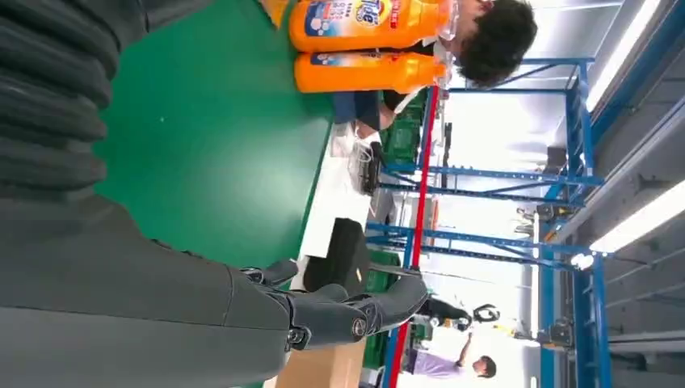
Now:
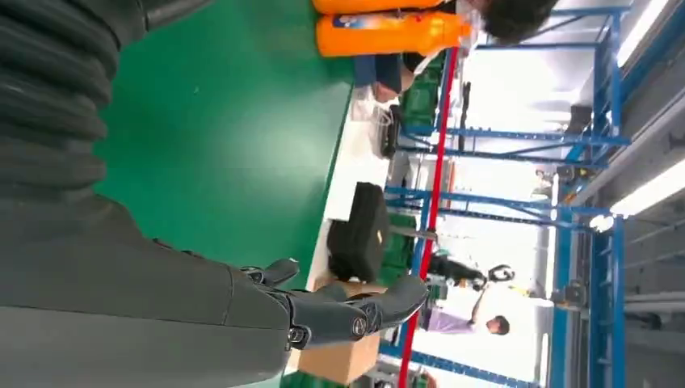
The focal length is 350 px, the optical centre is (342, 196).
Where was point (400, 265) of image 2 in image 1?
hidden
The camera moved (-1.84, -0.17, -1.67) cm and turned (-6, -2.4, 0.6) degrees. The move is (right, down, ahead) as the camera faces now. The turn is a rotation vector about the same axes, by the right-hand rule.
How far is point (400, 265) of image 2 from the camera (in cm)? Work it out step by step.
Same point in image 1: hidden, so can't triangulate
Depth ≈ 247.5 cm
